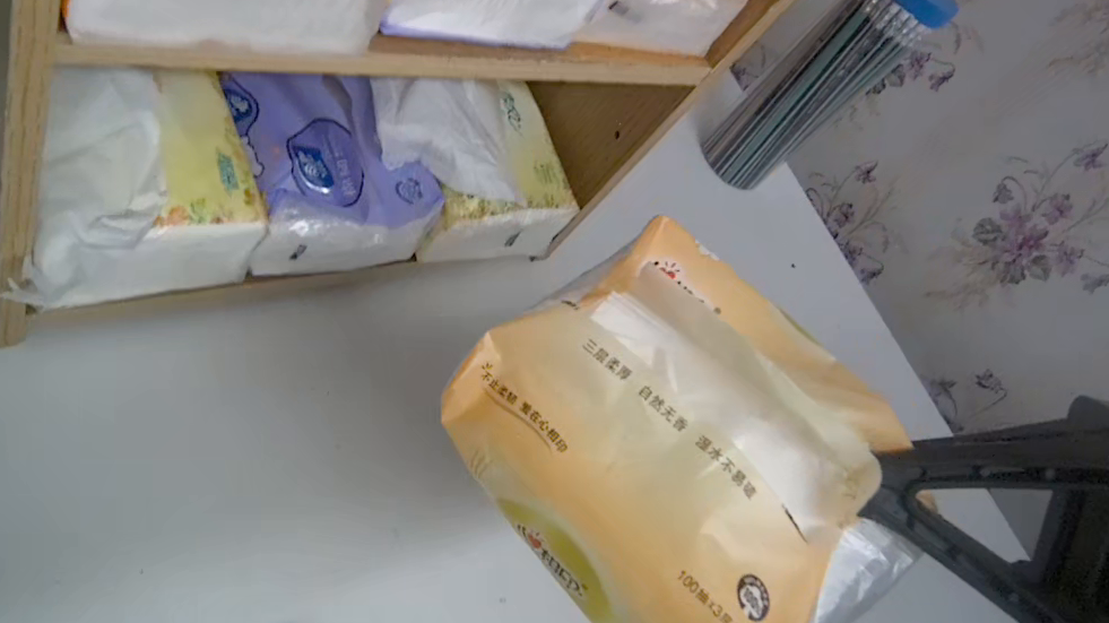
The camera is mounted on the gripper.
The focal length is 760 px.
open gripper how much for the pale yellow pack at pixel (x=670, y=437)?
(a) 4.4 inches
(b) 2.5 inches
a
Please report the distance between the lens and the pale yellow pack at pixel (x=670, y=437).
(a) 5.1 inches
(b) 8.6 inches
b
